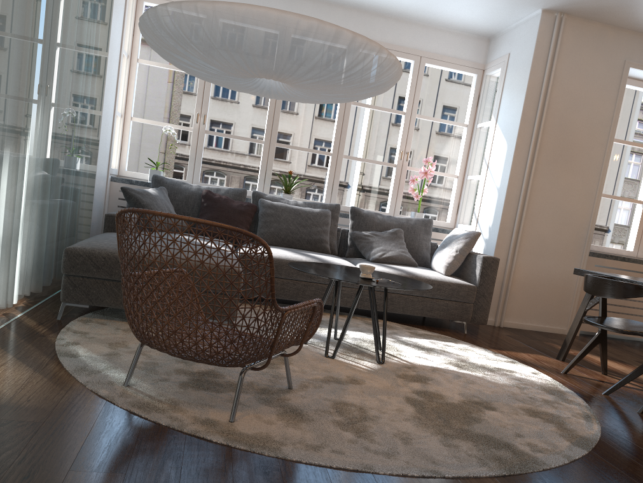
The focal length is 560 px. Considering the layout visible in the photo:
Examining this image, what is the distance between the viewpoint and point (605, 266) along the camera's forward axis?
17.5 ft

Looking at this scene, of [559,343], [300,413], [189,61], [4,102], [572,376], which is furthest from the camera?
[559,343]

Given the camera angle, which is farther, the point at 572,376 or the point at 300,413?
the point at 572,376

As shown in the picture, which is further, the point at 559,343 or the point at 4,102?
the point at 559,343

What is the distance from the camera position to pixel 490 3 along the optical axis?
16.6 ft

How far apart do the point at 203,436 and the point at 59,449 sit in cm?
44

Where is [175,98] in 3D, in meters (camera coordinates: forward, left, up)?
(59.61, 15.18, 14.71)

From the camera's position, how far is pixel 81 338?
2.72 m

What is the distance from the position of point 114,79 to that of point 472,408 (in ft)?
12.7

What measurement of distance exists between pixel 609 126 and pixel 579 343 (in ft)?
6.56

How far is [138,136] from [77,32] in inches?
2360

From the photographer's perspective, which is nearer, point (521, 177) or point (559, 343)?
point (559, 343)

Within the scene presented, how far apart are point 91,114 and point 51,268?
3.99 ft

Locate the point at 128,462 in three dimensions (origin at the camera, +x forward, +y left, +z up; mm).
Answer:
(1593, 563, -644)

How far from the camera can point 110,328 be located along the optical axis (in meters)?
3.00

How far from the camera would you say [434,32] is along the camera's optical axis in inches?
230

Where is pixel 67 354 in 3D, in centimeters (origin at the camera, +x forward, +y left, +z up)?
(246, 112, -50)

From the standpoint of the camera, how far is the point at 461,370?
129 inches

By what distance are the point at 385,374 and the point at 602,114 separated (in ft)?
12.1

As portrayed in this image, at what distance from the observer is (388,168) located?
55425 mm

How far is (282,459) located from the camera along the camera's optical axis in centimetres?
176

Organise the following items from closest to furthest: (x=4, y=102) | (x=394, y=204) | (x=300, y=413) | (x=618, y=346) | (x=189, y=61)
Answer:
(x=300, y=413), (x=4, y=102), (x=189, y=61), (x=618, y=346), (x=394, y=204)

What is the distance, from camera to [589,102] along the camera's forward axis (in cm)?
516
